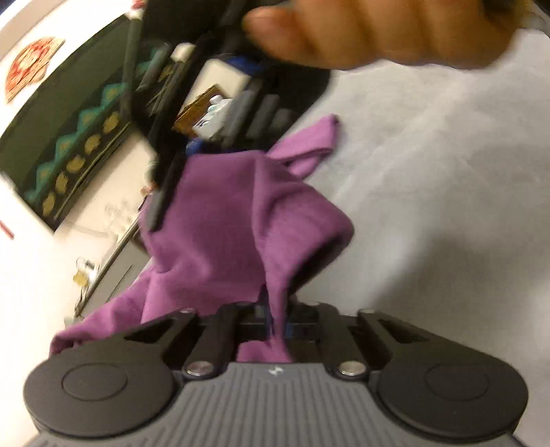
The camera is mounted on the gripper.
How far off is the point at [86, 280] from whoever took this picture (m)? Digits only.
1.400
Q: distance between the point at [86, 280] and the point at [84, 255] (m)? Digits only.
0.169
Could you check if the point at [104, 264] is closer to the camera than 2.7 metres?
yes
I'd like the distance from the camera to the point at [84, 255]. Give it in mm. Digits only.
1415
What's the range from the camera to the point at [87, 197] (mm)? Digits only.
1361
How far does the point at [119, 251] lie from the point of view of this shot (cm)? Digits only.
124.6
